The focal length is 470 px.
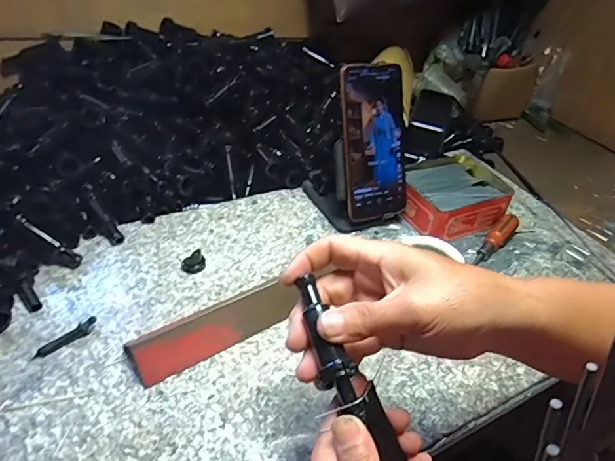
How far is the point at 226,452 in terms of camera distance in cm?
34.1

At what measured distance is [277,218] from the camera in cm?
56.4

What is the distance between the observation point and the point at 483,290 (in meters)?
0.259

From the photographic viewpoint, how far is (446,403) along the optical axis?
382mm

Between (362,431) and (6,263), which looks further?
(6,263)

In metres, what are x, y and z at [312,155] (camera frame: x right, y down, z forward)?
(0.007, -0.098, 0.622)

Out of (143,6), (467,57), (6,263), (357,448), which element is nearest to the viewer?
(357,448)

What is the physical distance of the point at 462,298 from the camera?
0.255 meters

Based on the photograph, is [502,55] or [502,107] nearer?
[502,55]

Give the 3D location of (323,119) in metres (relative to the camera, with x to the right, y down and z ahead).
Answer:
(0.023, -0.151, 0.643)

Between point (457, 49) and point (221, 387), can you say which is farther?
point (457, 49)

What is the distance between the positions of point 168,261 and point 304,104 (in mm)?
296

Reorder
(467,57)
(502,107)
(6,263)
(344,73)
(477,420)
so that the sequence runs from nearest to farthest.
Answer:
1. (477,420)
2. (6,263)
3. (344,73)
4. (467,57)
5. (502,107)

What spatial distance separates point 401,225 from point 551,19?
0.738 m

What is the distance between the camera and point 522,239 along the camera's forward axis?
0.568 meters

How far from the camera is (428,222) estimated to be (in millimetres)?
536

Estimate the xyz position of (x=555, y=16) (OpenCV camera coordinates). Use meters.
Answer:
(0.522, -0.451, 0.966)

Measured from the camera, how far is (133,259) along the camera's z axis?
49.2 cm

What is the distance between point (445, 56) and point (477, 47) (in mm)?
56

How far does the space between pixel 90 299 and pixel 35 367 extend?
0.075 metres

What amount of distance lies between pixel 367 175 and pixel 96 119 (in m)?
0.303

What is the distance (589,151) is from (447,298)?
0.760 meters

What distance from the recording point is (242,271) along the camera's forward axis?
19.25 inches
